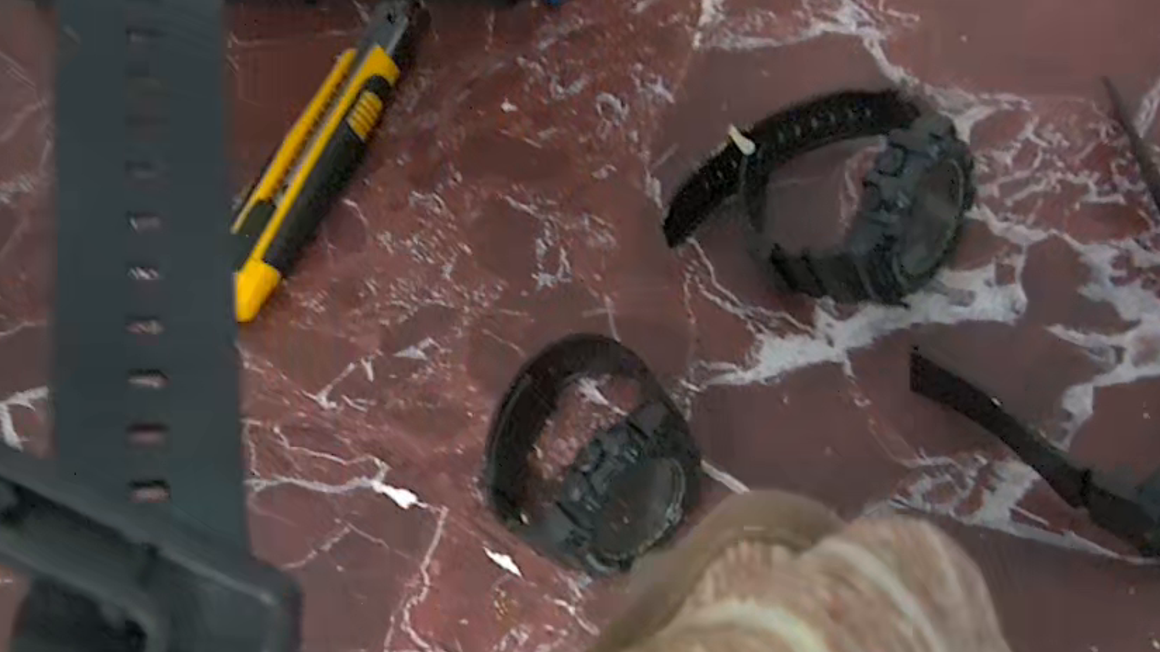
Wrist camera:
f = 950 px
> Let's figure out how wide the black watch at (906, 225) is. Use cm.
approximately 9.0 cm
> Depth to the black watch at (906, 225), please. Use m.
approximately 0.305 m
